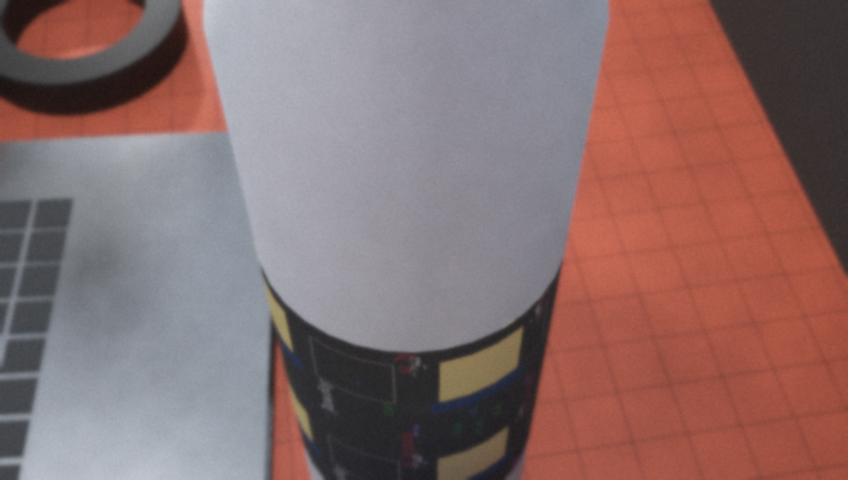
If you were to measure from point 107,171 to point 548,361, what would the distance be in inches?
8.97

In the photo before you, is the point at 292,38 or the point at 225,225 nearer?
the point at 292,38

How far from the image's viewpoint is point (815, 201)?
47.1 cm

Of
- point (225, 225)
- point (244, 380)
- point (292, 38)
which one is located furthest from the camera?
point (225, 225)

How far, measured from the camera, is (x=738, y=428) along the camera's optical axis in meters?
0.407

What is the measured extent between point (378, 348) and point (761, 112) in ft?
1.099

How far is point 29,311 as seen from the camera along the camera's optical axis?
42.6 centimetres

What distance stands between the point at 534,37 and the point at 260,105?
0.055 metres

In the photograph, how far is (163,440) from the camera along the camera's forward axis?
1.283 ft

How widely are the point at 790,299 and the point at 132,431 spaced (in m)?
0.290

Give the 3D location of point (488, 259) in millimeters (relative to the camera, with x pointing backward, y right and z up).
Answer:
(-226, 15, -4)

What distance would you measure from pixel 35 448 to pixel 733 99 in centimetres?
37.5

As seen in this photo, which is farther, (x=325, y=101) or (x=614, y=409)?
(x=614, y=409)

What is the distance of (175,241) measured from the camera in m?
0.449

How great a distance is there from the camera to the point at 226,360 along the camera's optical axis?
41.2 centimetres

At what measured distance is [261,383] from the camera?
406 millimetres

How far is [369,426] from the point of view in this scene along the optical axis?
0.290 m

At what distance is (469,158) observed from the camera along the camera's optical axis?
0.639 ft

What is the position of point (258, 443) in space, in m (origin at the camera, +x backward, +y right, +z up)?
(-0.390, -0.065, -0.080)

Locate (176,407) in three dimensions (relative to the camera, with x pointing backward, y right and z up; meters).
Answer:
(-0.400, -0.100, -0.068)

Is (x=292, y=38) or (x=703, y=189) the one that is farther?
(x=703, y=189)

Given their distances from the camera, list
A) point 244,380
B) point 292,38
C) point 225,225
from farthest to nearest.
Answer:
1. point 225,225
2. point 244,380
3. point 292,38

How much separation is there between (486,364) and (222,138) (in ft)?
0.859
